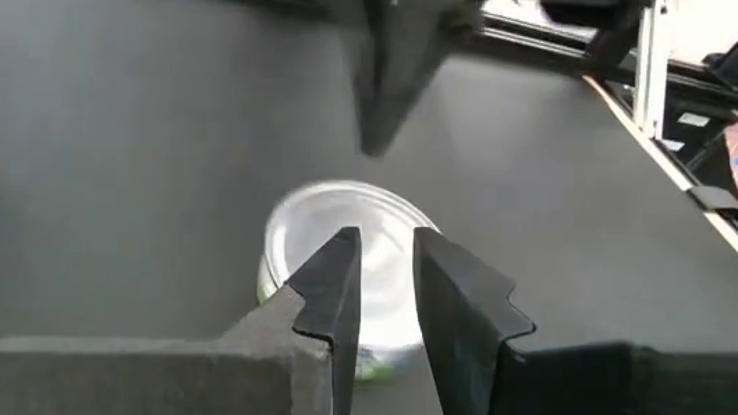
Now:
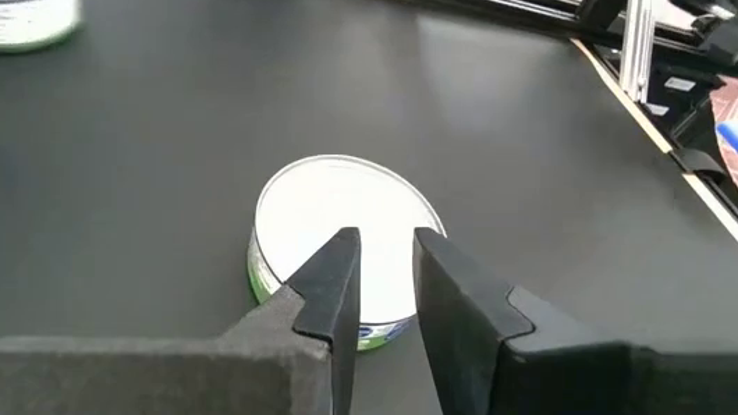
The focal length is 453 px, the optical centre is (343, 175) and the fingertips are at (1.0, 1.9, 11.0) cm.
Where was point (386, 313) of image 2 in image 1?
[392, 340]
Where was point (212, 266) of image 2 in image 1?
[221, 291]
